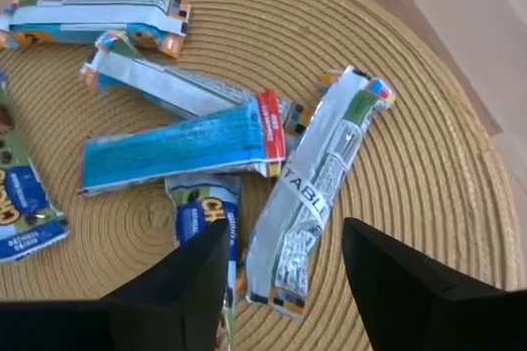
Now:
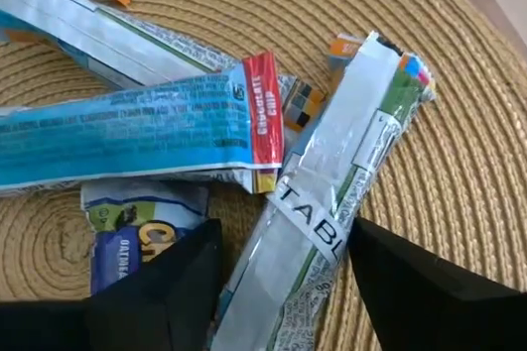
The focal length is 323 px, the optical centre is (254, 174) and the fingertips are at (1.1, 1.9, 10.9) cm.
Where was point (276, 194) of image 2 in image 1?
[282, 175]
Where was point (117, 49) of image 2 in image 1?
[179, 94]
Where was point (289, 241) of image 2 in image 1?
[287, 200]
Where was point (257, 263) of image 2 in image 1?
[270, 214]
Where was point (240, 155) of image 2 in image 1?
[257, 154]
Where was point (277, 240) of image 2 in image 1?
[281, 199]
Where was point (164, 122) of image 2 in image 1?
[211, 138]
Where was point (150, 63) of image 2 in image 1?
[199, 101]
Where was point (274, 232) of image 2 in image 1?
[279, 195]
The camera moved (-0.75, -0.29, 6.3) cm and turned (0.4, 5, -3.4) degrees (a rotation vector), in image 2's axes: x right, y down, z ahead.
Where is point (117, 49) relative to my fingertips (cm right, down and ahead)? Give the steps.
Match in image 1: (179, 94)
Lens distortion: small
With the camera's turn undone = (179, 94) rotated by (-0.4, -5, 3.4) degrees = (154, 89)
Parallax in y = 89 - 49 = 40 px
Pixels from centre = 89 - 174 = -85 px
Depth = (focal length * move down - pixels from centre * move ahead) / parallax = (323 * (-0.29) - (-85) * 6.3) / 40 = (-93.67 - (-535.5)) / 40 = 441.83 / 40 = 11.0 cm
Right of the camera = (x - centre x) * depth / focal length = (117 - 254) * 11.0 / 323 = -4.7 cm
Down from the camera = (y - centre y) * depth / focal length = (49 - 174) * 11.0 / 323 = -4.3 cm
From the fingertips = (right, down, depth) - fingertips = (-4.7, -4.3, 11.0) - (1.1, 1.9, 10.9) = (-5.8, -6.2, 0.1) cm
Between the fingers? no
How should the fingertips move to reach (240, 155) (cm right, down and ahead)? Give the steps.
Match in image 1: (257, 154)
Lens distortion: small
With the camera's turn undone = (257, 154) rotated by (-0.4, -5, 3.4) degrees = (230, 156)
Parallax in x = 230 - 240 = -10 px
Pixels from centre = 230 - 254 = -24 px
Depth = (focal length * move right - pixels from centre * move ahead) / parallax = (323 * (-0.75) - (-24) * 6.3) / (-10) = (-242.25 - (-151.2)) / (-10) = -91.05 / (-10) = 9.1 cm
Right of the camera = (x - centre x) * depth / focal length = (240 - 254) * 9.1 / 323 = -0.4 cm
Down from the camera = (y - centre y) * depth / focal length = (155 - 174) * 9.1 / 323 = -0.5 cm
From the fingertips = (right, down, depth) - fingertips = (-0.4, -0.5, 9.1) - (1.1, 1.9, 10.9) = (-1.5, -2.4, -1.8) cm
Between the fingers? no
